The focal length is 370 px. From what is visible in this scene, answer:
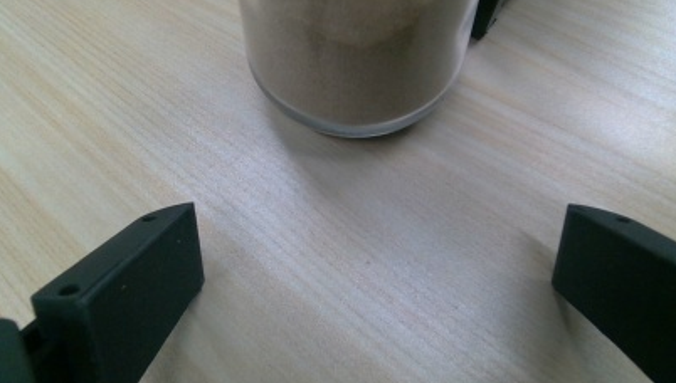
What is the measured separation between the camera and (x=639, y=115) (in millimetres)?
167

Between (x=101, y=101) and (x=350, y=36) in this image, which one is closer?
(x=350, y=36)

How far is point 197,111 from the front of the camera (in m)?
0.17

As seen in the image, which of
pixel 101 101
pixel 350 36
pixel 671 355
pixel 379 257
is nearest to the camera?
pixel 671 355

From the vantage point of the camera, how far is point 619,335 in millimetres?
80

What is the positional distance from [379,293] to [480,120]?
0.09m

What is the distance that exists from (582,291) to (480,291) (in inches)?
1.70

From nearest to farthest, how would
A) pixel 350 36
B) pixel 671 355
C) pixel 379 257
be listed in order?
pixel 671 355, pixel 350 36, pixel 379 257

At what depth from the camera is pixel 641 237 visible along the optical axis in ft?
0.25

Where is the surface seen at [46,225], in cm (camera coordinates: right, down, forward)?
(-11.1, 1.3, 14.0)

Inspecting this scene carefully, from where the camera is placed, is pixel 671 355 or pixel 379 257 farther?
pixel 379 257

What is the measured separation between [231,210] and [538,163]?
130 mm

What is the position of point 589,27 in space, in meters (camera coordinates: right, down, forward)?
(0.136, -0.089, 0.194)

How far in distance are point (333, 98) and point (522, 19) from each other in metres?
0.13

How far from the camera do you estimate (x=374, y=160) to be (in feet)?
0.51

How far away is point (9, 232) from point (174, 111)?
0.08 meters

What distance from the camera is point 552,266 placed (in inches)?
5.28

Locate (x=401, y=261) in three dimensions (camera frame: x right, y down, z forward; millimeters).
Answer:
(23, 26, 135)

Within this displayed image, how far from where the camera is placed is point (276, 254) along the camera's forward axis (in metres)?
0.14

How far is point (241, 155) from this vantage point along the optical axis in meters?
0.16

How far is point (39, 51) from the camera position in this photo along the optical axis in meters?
0.18

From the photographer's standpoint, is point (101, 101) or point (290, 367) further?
point (101, 101)

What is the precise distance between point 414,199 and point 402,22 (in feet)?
0.22
